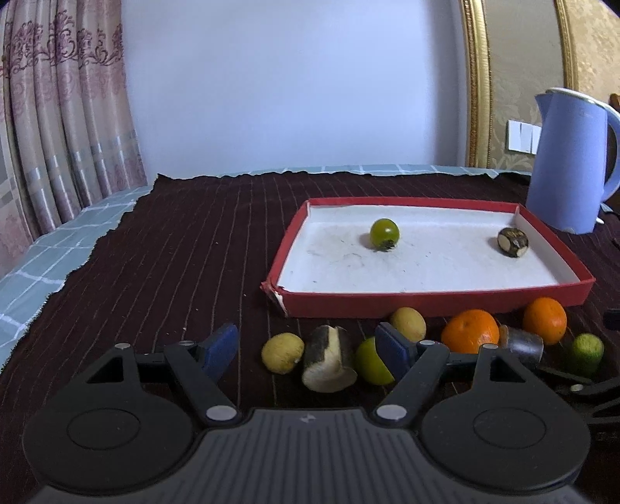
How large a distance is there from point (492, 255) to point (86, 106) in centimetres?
125.4

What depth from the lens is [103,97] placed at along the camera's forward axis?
803mm

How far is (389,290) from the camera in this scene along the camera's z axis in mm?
261

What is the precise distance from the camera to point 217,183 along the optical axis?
61.5cm

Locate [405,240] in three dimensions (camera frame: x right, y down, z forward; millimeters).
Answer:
(117, -21, 333)

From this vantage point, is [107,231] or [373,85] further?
[373,85]

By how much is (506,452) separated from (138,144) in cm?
131.9

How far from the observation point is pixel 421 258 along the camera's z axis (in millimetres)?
299

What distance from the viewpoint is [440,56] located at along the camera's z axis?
652mm

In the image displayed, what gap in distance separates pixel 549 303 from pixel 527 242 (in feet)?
0.436

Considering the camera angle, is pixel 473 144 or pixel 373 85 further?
pixel 373 85

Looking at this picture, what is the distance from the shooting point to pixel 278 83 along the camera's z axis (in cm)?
80.7

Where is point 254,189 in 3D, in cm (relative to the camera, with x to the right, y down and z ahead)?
(-10.1, -13.3, 54.5)

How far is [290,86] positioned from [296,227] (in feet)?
2.299

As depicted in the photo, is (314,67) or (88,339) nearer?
(88,339)

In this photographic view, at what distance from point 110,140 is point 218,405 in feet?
4.103

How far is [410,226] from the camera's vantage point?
0.360 meters

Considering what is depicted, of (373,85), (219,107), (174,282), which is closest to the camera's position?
(174,282)

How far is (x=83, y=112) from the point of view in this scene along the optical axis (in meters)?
0.687

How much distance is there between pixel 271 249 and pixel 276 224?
2.77 inches

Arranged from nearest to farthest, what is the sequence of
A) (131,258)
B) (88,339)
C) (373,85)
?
(88,339) → (131,258) → (373,85)

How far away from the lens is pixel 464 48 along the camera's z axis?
55.4 cm

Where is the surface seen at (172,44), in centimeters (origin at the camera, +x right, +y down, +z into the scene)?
(-49.4, -78.0, 76.2)
